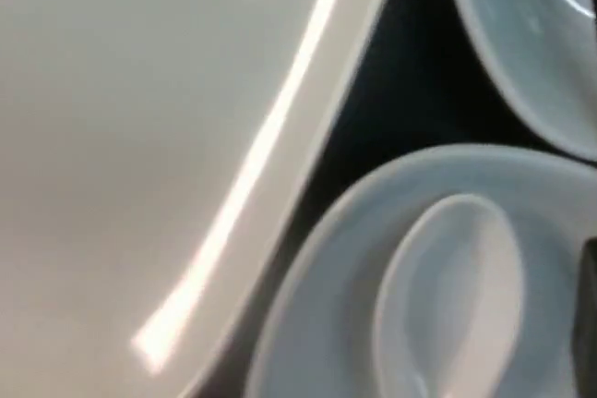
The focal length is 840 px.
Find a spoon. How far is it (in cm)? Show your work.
Position in the image: (449, 307)
Endpoints: (378, 295), (524, 295)
Size in the image = 524 - 378 = 146 px
True size ≈ 4.2 cm
Distance = focal length · true size / size in the image = 840 · 4.2 / 146 = 24.2 cm
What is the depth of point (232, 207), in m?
0.240
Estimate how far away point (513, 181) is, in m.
0.232
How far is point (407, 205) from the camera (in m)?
0.235
